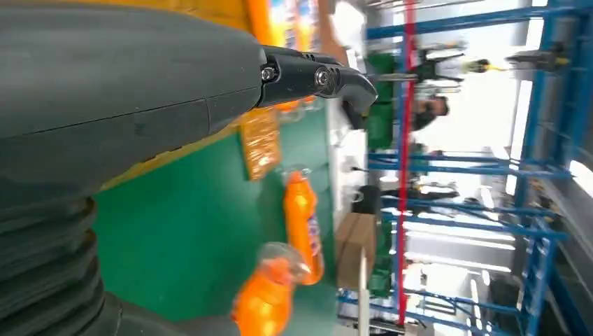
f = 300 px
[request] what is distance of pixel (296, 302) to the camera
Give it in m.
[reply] 0.735
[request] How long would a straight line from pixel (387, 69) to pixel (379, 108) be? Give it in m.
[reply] 0.298
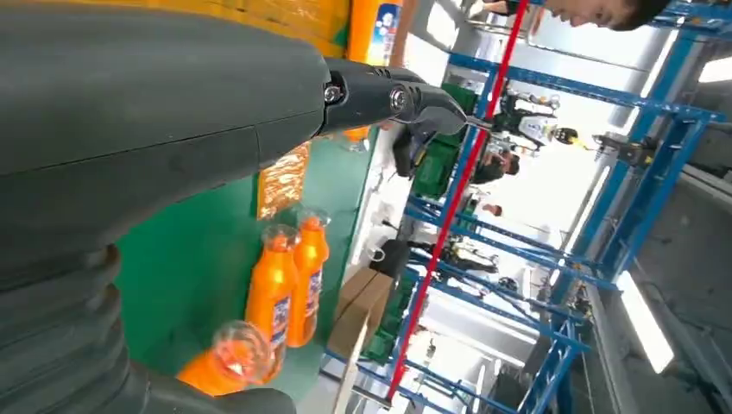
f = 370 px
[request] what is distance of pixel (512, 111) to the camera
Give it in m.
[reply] 3.418
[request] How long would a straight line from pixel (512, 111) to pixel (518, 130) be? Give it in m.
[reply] 0.189
